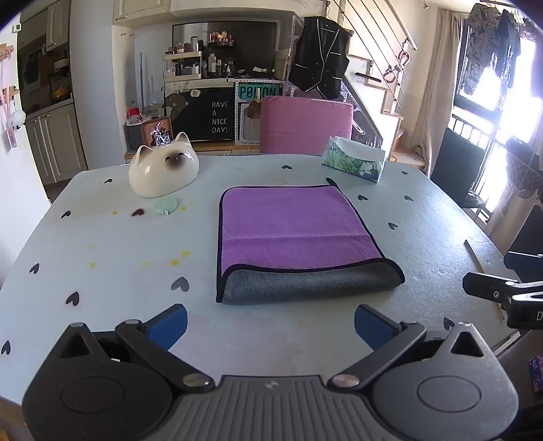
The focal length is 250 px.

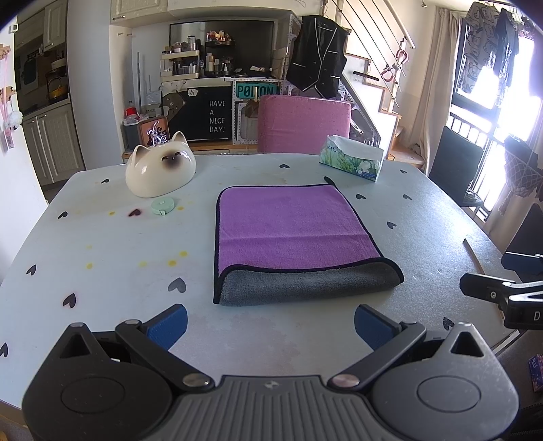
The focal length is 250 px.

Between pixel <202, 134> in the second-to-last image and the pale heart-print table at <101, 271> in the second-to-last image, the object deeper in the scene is pixel <202, 134> in the second-to-last image.
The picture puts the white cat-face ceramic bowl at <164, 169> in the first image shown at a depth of 50.0 cm.
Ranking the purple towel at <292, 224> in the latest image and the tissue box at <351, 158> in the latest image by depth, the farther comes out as the tissue box.
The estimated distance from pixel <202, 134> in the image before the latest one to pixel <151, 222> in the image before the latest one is 184.0 cm.
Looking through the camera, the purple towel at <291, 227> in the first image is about 47.7 cm away.
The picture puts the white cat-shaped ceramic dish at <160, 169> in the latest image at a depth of 49.4 cm.
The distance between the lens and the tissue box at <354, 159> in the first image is 64.2 cm.
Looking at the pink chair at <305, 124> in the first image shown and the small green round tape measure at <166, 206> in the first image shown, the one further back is the pink chair.
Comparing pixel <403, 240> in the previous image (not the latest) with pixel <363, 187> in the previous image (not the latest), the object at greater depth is pixel <363, 187> in the previous image (not the latest).
